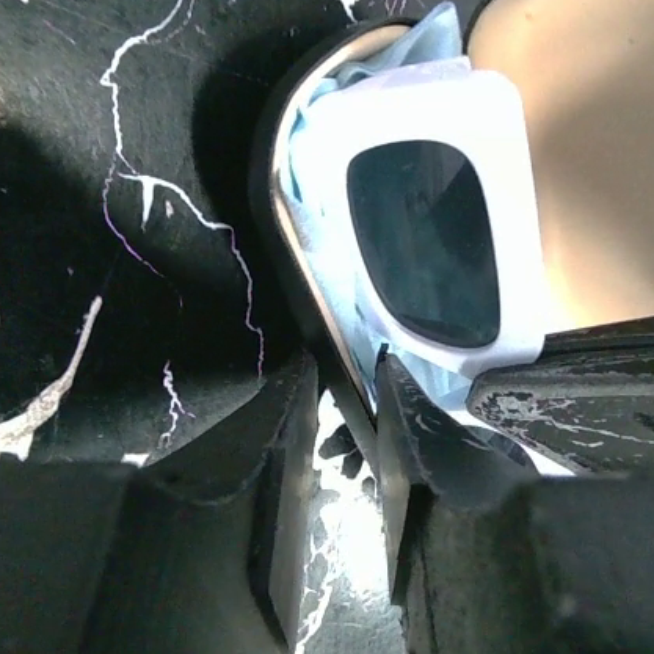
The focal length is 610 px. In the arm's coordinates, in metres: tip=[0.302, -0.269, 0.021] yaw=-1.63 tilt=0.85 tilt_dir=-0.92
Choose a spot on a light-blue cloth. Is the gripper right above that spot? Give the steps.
Light-blue cloth: at (435, 39)
Spot straight below the gripper: (344, 368)
Gap right in the image ~ 0.013 m
Gap up in the image ~ 0.075 m
Image right, in the arm's axes = (cos(yaw), sin(yaw)) = (cos(-1.63), sin(-1.63)) = (-0.059, -0.998)
Image up, in the arm's axes = (-sin(yaw), cos(yaw)) = (0.998, -0.059)
Move = gap right * image right + gap up * image up = 0.013 * (-0.059, -0.998) + 0.075 * (0.998, -0.059) = (0.074, -0.017) m
Goal = tip + move = (0.302, -0.269) + (0.074, -0.017) = (0.376, -0.286) m
Length of the move = sqrt(0.074**2 + (-0.017)**2) = 0.076 m
Lined up (within 0.02 m)? 0.076 >= 0.02, so no
